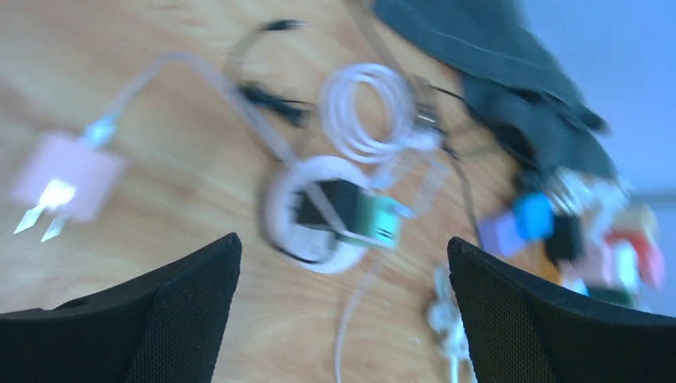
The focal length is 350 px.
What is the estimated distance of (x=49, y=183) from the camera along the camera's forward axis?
18.7 centimetres

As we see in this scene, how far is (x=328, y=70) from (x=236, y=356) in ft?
0.871

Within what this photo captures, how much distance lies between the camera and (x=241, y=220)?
0.278 m

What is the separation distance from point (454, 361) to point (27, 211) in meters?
0.413

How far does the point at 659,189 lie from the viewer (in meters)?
0.805

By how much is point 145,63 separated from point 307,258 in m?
0.186

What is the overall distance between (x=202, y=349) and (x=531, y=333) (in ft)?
0.311

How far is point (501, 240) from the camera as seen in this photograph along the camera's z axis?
1.469 feet

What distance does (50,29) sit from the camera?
21.2 cm

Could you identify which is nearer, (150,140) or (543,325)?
(543,325)

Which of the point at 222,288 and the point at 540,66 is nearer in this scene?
the point at 222,288

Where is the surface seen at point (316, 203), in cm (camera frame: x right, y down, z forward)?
(-2.0, 0.6, 25.6)

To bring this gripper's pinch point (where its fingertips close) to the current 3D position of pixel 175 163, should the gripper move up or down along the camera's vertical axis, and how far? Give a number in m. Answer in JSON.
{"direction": "up", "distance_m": 0.041}

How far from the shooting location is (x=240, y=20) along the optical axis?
28.3 centimetres

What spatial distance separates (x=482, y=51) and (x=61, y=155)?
461mm

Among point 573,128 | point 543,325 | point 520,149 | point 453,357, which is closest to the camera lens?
point 543,325

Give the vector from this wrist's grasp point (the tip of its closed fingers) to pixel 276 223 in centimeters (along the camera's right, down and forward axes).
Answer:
(-5.2, 0.3, 12.0)

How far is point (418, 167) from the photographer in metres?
0.404

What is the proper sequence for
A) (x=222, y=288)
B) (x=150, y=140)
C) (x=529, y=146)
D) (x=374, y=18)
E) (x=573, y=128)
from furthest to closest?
(x=573, y=128)
(x=529, y=146)
(x=374, y=18)
(x=150, y=140)
(x=222, y=288)

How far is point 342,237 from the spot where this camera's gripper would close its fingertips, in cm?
14.3

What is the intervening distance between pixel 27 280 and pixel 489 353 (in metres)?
0.251

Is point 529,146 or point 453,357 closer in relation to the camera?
point 453,357

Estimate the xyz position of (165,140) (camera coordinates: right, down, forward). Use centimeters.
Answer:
(-12.9, -3.9, 24.7)

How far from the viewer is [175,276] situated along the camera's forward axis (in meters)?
0.094

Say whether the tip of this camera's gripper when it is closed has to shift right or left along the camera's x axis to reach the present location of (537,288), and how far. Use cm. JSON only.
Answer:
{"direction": "right", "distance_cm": 5.0}

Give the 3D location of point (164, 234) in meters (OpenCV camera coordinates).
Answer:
(-0.128, 0.028, 0.245)

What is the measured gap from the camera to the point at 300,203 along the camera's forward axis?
10.54 inches
